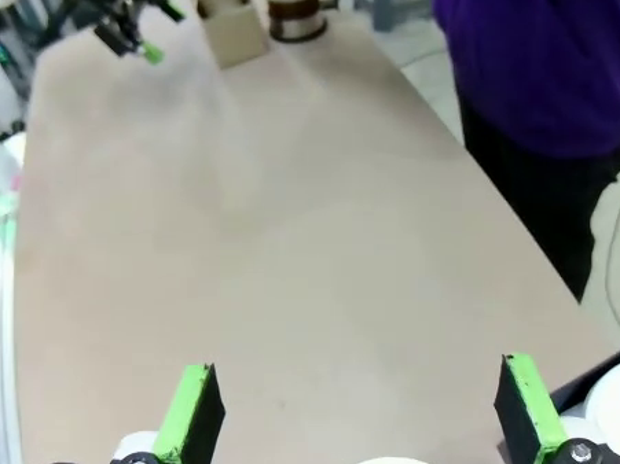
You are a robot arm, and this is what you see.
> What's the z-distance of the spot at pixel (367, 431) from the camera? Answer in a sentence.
From the lens, the spot at pixel (367, 431) is about 42.0 centimetres away.
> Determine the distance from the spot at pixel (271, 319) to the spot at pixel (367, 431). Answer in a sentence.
The segment joining the spot at pixel (271, 319) and the spot at pixel (367, 431) has a length of 14.9 centimetres.
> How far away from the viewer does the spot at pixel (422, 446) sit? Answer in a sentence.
Looking through the camera, the spot at pixel (422, 446) is about 40.4 centimetres away.
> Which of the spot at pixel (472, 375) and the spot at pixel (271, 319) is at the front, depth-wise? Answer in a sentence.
The spot at pixel (472, 375) and the spot at pixel (271, 319) differ in depth, and the closer of them is the spot at pixel (472, 375).
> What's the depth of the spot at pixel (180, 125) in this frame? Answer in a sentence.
The distance between the lens and the spot at pixel (180, 125) is 70.0 centimetres.
